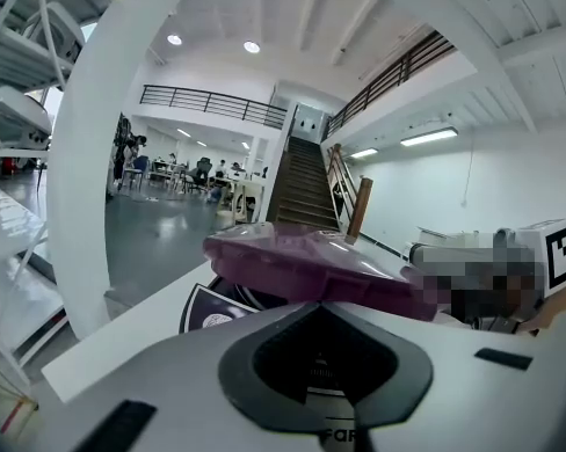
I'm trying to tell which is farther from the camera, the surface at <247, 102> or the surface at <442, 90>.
the surface at <247, 102>
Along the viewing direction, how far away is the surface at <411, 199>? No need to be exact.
10 ft
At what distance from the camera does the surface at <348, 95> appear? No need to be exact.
18 ft
